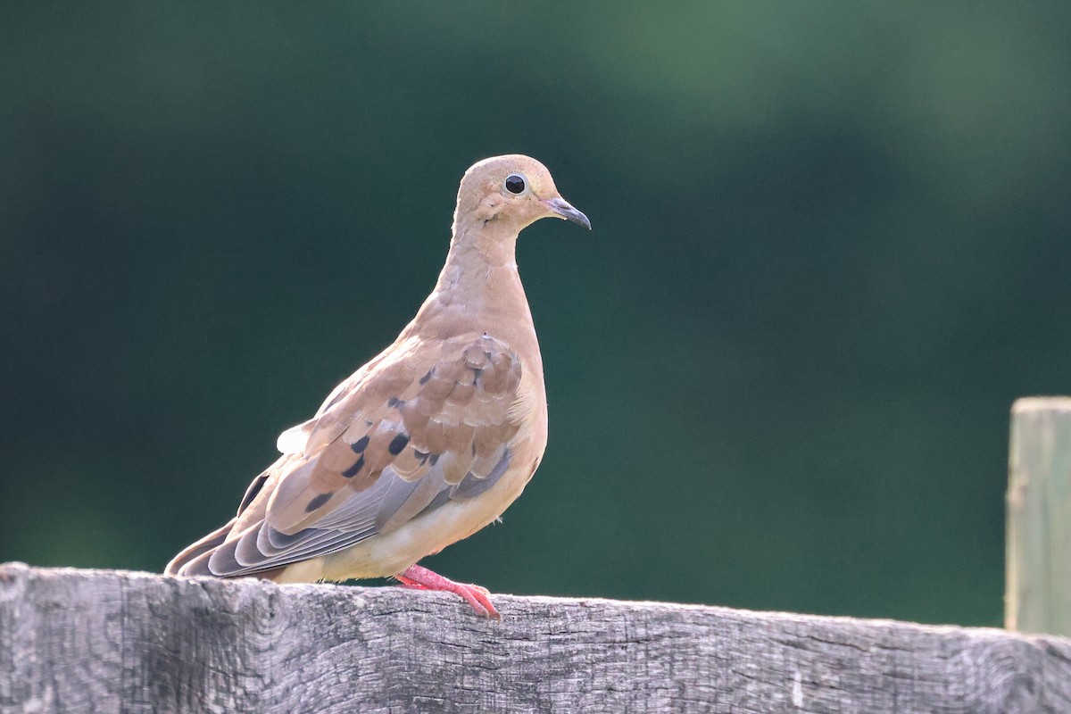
The picture puts the mourning dove at a depth of 0.708 m.
